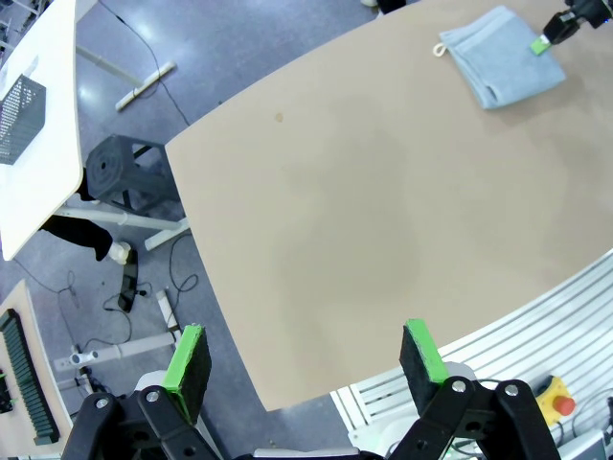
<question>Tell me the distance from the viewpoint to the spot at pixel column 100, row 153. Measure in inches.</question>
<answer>56.5 inches</answer>
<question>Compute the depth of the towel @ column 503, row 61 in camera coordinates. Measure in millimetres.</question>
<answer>485 millimetres</answer>
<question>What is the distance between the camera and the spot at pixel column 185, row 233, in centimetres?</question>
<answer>173.6 centimetres</answer>
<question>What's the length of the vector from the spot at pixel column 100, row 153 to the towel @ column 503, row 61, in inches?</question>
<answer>64.5 inches</answer>
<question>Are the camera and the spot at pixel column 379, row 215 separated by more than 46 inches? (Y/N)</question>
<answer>N</answer>
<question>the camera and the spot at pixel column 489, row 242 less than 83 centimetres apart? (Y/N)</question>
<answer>Y</answer>
